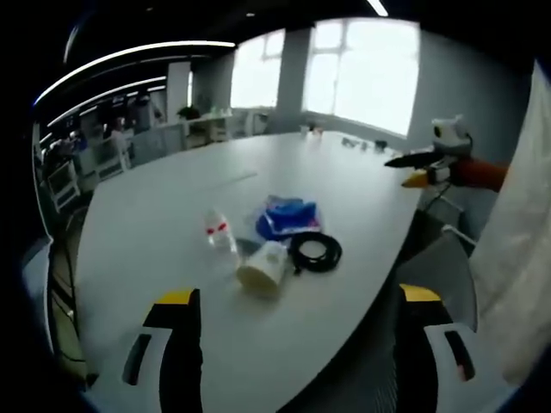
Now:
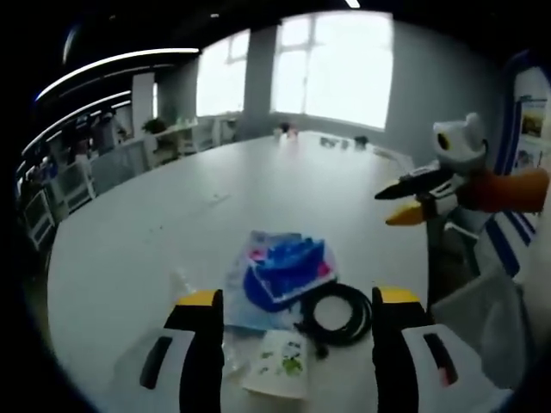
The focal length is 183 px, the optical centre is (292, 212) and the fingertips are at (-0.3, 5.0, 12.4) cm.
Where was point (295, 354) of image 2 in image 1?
[276, 253]
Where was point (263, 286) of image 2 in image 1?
[269, 223]
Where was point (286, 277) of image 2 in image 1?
[285, 221]
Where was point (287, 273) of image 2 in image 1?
[286, 218]
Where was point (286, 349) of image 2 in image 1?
[271, 249]
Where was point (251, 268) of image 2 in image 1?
[263, 215]
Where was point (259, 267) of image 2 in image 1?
[269, 210]
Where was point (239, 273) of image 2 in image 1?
[255, 217]
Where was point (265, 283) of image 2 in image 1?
[270, 222]
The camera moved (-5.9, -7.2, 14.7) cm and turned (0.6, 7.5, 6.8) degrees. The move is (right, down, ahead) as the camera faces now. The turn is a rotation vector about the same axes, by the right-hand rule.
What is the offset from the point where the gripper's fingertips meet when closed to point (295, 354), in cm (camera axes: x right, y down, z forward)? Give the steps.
Same point in image 1: (276, 253)
Lens distortion: too large to triangulate
Estimated depth ≈ 15.1 cm
Right of the camera ≈ 0.3 cm
Down from the camera ≈ 15.0 cm
From the fingertips = (right, down, depth) - fingertips = (0.3, 15.0, 15.1) - (-0.3, 5.0, 12.4) = (0.6, 10.0, 2.7) cm
Would the fingertips close on that exact spot? no
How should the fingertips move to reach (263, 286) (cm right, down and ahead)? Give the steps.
Same point in image 1: (269, 223)
Lens distortion: too large to triangulate
Estimated depth ≈ 25.4 cm
Right of the camera ≈ -4.4 cm
Down from the camera ≈ 11.1 cm
From the fingertips = (right, down, depth) - fingertips = (-4.4, 11.1, 25.4) - (-0.3, 5.0, 12.4) = (-4.1, 6.1, 13.0) cm
Would the fingertips close on that exact spot? no
